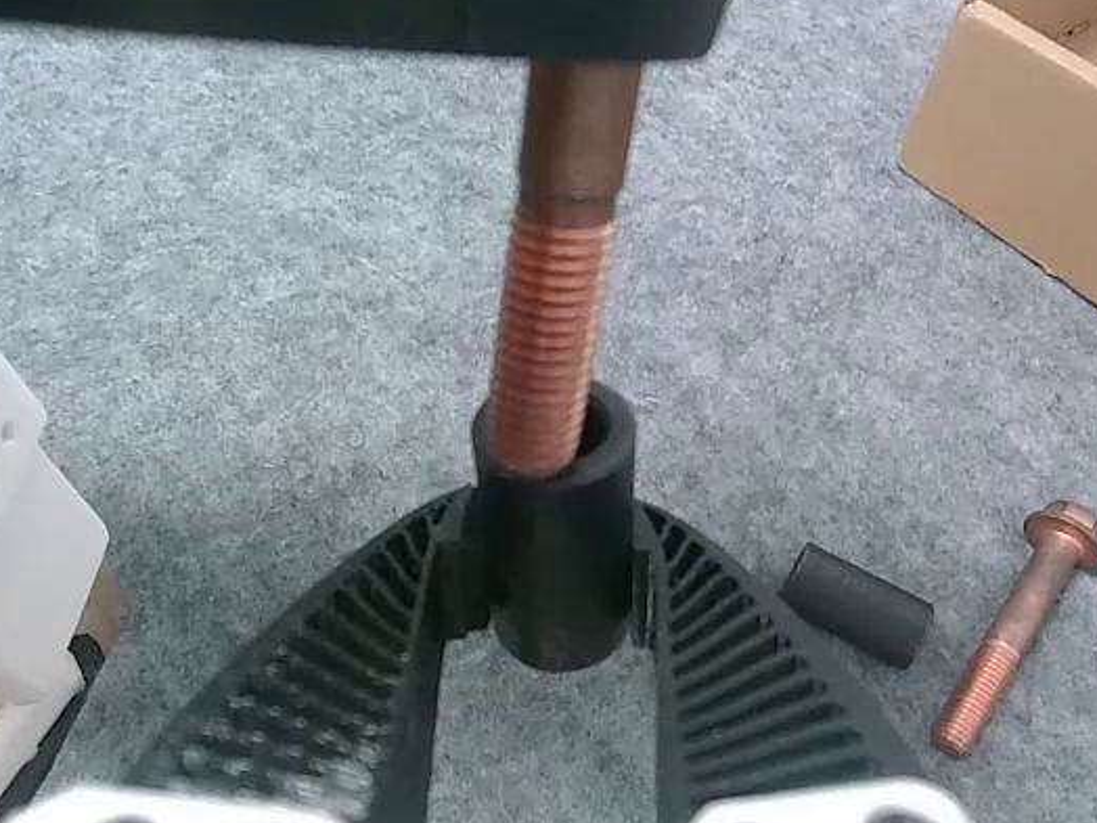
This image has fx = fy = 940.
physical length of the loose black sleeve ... 3.4 cm
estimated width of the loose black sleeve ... 1.7 cm
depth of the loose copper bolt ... 23.6 cm
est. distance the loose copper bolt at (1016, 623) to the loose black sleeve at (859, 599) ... 4.2 cm
